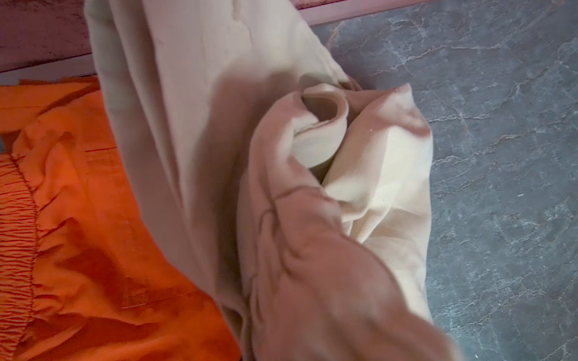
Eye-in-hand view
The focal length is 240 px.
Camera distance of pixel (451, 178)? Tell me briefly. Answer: The camera sees pixel (451, 178) at a depth of 26.0 centimetres.
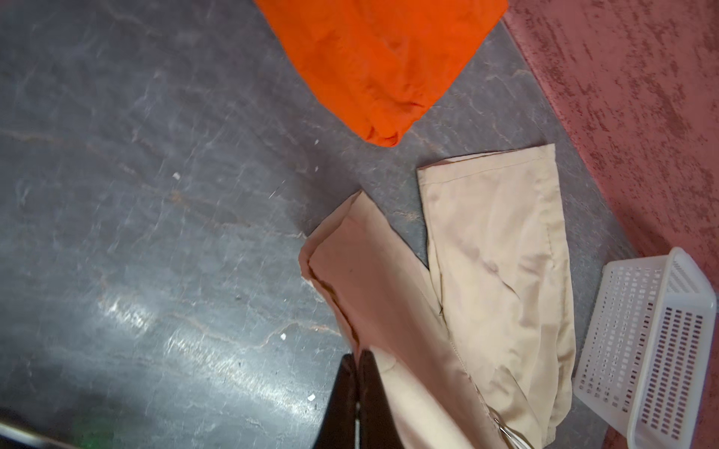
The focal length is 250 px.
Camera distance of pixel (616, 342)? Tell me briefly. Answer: The camera sees pixel (616, 342) at a depth of 47.1 centimetres.
